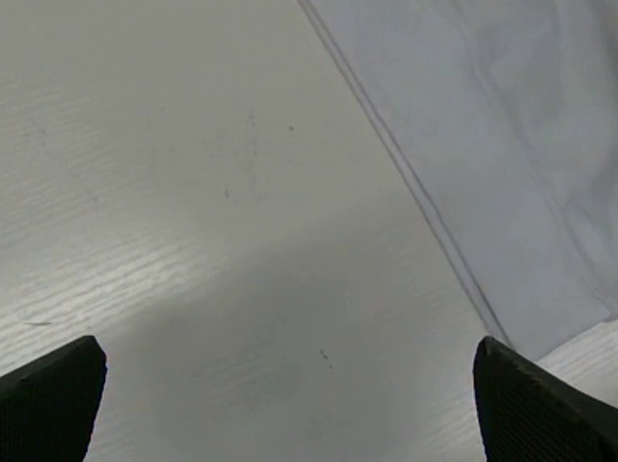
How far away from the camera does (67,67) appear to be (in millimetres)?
332

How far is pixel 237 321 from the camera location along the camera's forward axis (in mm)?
334

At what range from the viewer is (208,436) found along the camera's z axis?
323 millimetres

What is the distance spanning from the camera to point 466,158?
0.38 metres

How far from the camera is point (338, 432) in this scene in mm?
339

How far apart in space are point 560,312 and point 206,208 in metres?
0.22

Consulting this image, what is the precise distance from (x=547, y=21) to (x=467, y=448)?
0.26 metres

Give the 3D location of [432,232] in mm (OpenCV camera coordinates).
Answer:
(71, 1, 366)

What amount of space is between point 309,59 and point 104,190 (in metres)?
0.13

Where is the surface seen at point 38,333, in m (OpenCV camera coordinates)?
(-0.134, 0.051, 0.311)

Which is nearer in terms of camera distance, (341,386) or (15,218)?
(15,218)

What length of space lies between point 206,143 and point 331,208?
76mm

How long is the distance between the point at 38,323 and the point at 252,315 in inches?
4.21

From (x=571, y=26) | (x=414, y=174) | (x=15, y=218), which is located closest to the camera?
(x=15, y=218)

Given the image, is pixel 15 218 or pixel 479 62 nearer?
pixel 15 218

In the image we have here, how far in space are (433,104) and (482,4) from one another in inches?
2.85

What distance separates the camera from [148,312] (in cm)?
32.5

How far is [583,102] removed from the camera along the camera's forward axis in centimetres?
40.0

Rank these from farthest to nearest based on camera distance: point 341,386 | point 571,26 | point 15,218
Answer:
point 571,26 > point 341,386 > point 15,218

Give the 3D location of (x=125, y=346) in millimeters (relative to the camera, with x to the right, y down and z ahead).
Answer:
(-93, 59, 320)

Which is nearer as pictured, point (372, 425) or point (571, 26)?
point (372, 425)

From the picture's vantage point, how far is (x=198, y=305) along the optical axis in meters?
0.33

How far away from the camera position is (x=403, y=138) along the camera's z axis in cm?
36.9
